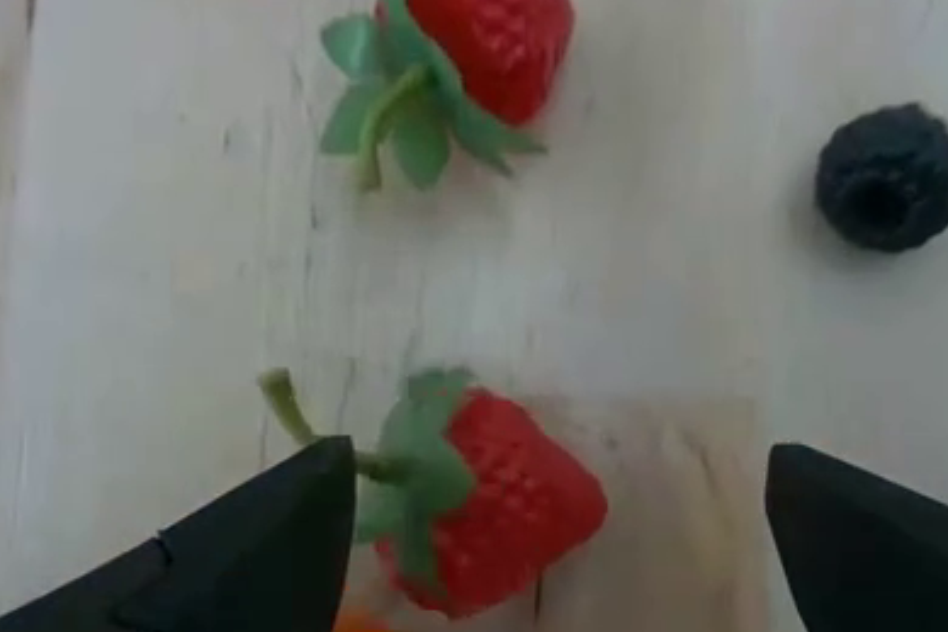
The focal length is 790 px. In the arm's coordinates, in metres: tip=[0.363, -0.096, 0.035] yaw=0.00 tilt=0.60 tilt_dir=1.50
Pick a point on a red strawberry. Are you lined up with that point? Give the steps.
Red strawberry: pixel (482, 509)
Where the gripper would land, going straight down: (563, 474)
Error right in the image ≈ -0.011 m
Error up in the image ≈ -0.005 m
Image right, in the arm's axes = (cos(yaw), sin(yaw)) = (cos(0.00), sin(0.00)) = (1.000, 0.000)
Image up, in the arm's axes = (-sin(yaw), cos(yaw)) = (0.000, 1.000)
Move = error right × image right + error up × image up = -0.011 × (1.000, 0.000) + (-0.005) × (0.000, 1.000) = (-0.011, -0.005) m
New position = tip + move = (0.363, -0.096) + (-0.011, -0.005) = (0.352, -0.101) m
Distance to move = √((-0.011)² + (-0.005)²) = 0.012 m
Lined up (within 0.02 m)? 0.012 < 0.02, so yes
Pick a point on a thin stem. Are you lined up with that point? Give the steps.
Thin stem: pixel (414, 81)
Where the gripper would land, going straight down: (563, 474)
Error right in the image ≈ -0.022 m
Error up in the image ≈ 0.057 m
Image right, in the arm's axes = (cos(yaw), sin(yaw)) = (cos(0.00), sin(0.00)) = (1.000, 0.000)
Image up, in the arm's axes = (-sin(yaw), cos(yaw)) = (0.000, 1.000)
Move = error right × image right + error up × image up = -0.022 × (1.000, 0.000) + 0.057 × (0.000, 1.000) = (-0.022, 0.057) m
New position = tip + move = (0.363, -0.096) + (-0.022, 0.057) = (0.341, -0.039) m
Distance to move = √((-0.022)² + 0.057²) = 0.061 m
Lined up (within 0.02 m)? 0.061 ≥ 0.02, so no
